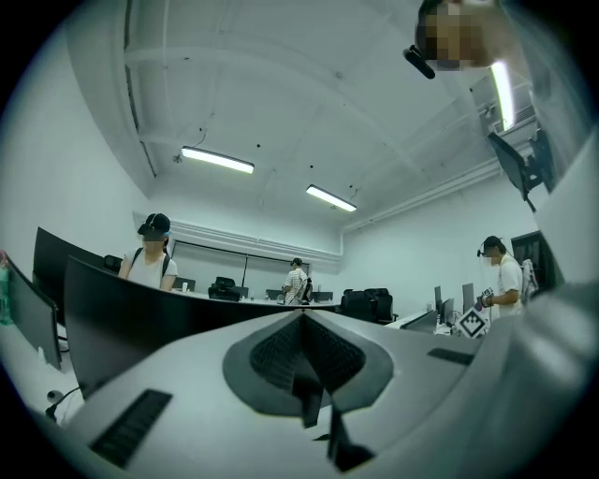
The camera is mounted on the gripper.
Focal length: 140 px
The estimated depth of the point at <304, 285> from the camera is 2.45 m.
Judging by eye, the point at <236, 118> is 1.69 m from the camera.
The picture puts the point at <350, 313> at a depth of 1.31 m.
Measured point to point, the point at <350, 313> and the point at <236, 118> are 3.10 m apart.
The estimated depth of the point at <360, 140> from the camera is 1.98 m.
